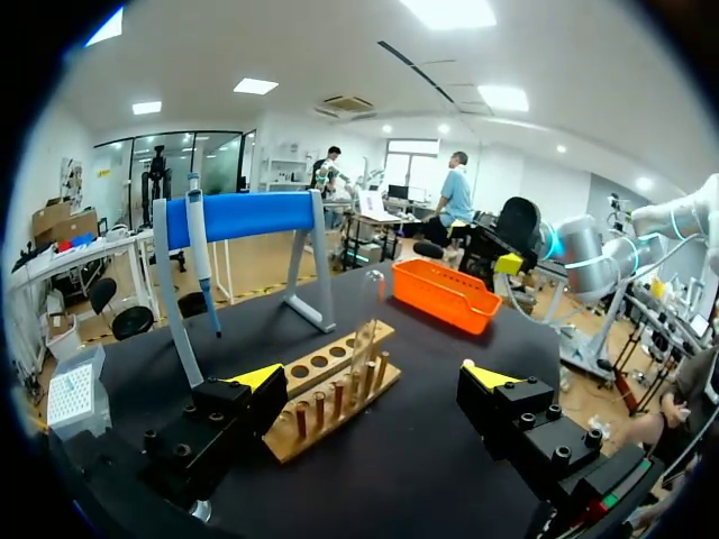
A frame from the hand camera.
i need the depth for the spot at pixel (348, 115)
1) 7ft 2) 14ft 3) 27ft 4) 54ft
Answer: 2)
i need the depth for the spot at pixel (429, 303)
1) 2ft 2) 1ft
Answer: 1)
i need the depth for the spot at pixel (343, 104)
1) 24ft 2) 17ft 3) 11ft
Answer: 3)
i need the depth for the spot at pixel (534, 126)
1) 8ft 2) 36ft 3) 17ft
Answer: 1)
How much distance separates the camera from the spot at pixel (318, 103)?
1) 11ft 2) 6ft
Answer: 1)
